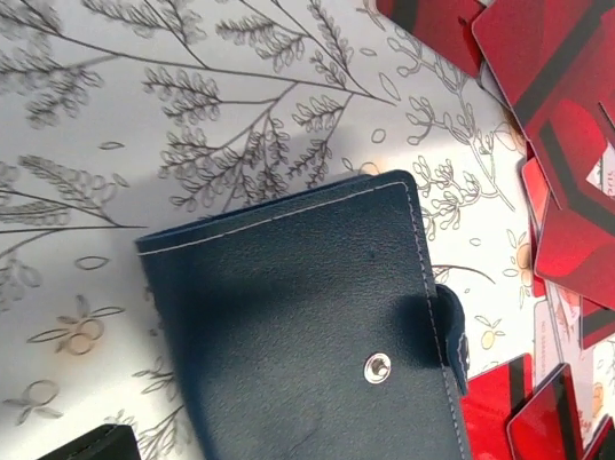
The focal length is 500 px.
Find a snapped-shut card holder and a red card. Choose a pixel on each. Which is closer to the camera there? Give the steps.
Snapped-shut card holder: pixel (315, 325), depth: about 12.9 cm
Red card: pixel (452, 42), depth: about 18.1 cm
Depths: 12.9 < 18.1
Closer to the camera: snapped-shut card holder
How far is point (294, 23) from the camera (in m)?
0.142
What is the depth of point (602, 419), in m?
0.277
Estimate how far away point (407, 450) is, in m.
0.148
